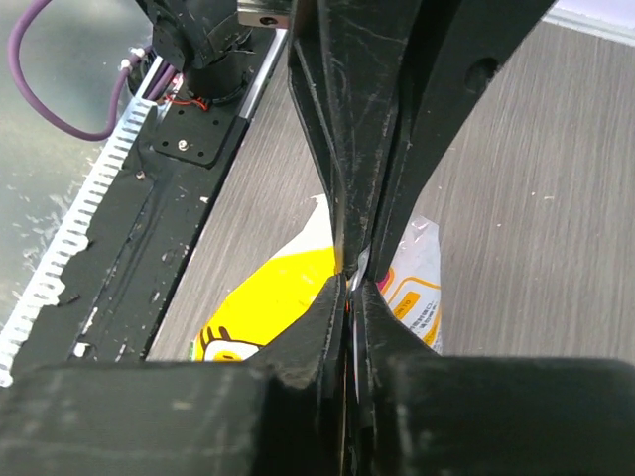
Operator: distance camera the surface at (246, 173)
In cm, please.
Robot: 46.1 cm
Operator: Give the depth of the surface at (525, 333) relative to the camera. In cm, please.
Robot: 39.6 cm
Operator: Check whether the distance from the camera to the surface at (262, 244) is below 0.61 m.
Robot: Yes
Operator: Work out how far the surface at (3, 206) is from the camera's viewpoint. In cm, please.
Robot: 45.4 cm
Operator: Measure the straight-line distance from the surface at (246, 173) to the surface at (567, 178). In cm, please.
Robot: 34.8 cm
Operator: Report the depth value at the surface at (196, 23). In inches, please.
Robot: 14.2 in
